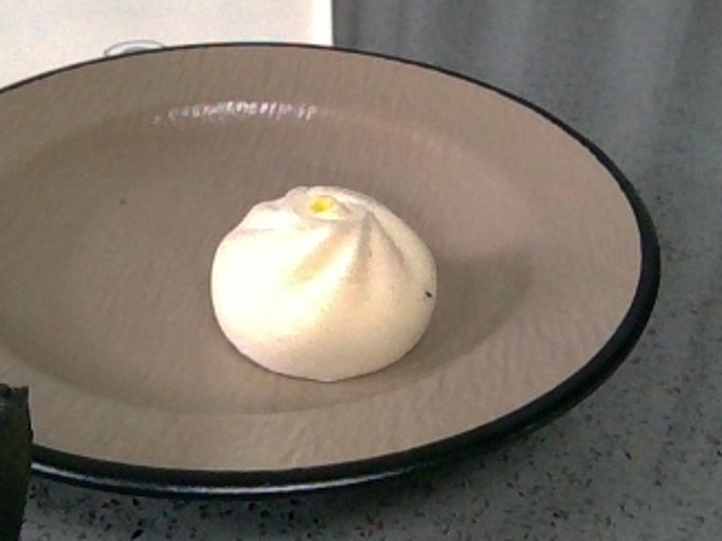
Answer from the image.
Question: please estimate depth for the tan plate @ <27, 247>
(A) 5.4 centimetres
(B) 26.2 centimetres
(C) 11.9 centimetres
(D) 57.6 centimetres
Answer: (B)

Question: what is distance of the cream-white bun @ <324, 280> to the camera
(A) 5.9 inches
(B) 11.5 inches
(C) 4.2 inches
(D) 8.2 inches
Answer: (D)

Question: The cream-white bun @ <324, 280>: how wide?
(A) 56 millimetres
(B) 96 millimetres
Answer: (A)

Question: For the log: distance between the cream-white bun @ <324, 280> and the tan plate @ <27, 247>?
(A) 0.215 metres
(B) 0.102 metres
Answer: (B)

